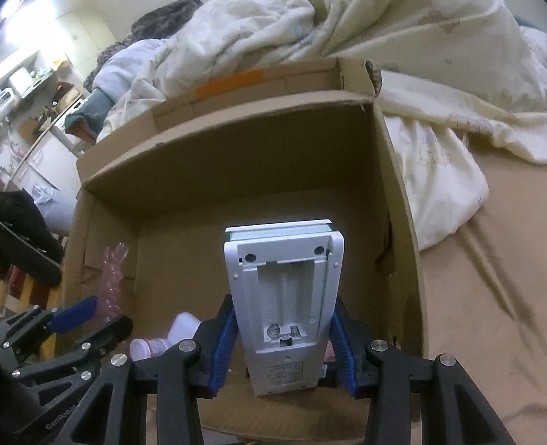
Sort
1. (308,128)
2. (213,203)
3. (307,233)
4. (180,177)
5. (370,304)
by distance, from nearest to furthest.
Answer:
(307,233)
(308,128)
(370,304)
(180,177)
(213,203)

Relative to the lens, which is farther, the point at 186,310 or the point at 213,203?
the point at 213,203

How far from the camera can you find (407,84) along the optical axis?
235 millimetres

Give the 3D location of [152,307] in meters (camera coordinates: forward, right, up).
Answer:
(0.229, -0.138, -0.092)

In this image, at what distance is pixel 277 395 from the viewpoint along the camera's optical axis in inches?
4.84

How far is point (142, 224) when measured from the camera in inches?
10.80

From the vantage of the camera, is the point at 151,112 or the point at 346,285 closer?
the point at 346,285

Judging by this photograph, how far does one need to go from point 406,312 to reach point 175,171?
200 mm

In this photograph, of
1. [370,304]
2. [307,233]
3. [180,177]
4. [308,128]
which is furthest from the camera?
[180,177]

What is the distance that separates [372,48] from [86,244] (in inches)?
16.65

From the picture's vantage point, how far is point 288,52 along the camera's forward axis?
0.302 metres

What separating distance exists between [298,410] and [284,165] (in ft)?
0.579

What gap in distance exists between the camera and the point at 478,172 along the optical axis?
0.169 metres

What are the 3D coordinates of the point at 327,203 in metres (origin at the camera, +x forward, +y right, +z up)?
(0.217, 0.051, 0.018)

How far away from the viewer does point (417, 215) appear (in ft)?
0.597

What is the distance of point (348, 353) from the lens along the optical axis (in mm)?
73

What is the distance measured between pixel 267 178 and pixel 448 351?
0.715 ft

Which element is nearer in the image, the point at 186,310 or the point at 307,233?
the point at 307,233

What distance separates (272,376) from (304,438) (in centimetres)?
4.4

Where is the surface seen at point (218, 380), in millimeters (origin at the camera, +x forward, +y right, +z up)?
(68, -20, -55)

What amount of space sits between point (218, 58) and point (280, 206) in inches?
9.93

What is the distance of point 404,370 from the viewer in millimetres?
57

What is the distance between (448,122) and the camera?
7.77 inches
